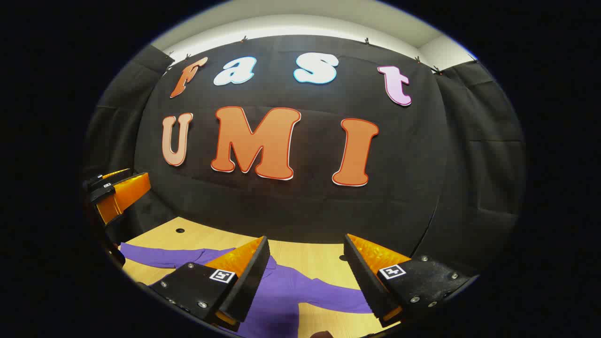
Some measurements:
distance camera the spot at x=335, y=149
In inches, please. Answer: 22.1 inches
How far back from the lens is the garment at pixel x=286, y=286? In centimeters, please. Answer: 37.1 centimeters
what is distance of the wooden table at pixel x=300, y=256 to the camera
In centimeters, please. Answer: 59.2 centimeters
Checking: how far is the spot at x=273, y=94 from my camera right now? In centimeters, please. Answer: 50.9 centimeters
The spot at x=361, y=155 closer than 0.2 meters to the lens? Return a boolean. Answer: false
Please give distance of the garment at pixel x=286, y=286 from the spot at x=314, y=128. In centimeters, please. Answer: 64.5 centimeters
